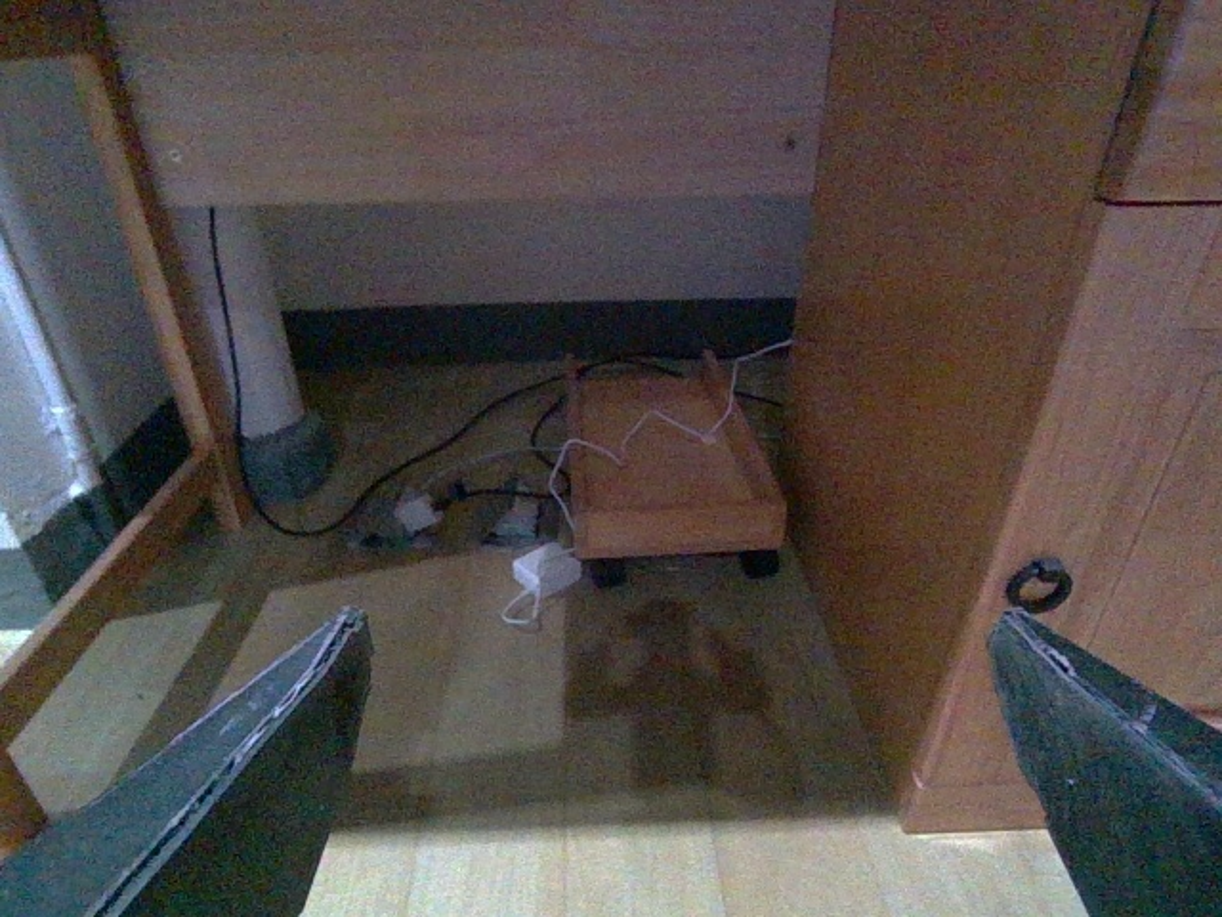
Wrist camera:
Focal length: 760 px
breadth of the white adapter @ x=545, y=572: 7.4 cm.
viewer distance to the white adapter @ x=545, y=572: 93.9 cm.
